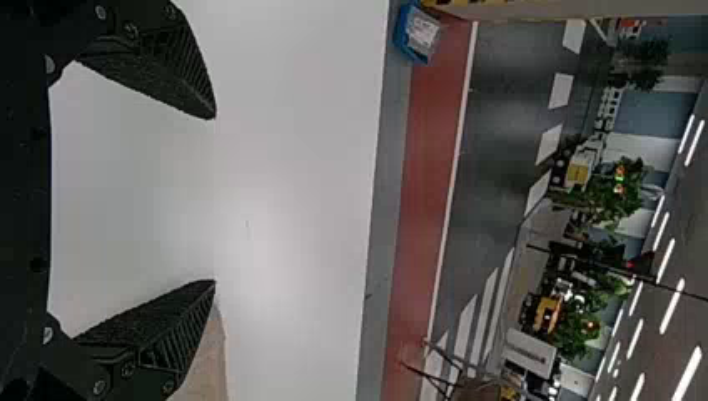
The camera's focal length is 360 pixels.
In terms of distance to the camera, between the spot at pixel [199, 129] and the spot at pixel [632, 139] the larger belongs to the spot at pixel [632, 139].
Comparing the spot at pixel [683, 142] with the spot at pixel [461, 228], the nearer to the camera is the spot at pixel [461, 228].
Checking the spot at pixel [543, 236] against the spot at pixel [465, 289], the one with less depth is the spot at pixel [465, 289].
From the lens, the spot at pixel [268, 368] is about 0.4 m away.
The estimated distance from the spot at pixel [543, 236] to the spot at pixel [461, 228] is 4.5 m.
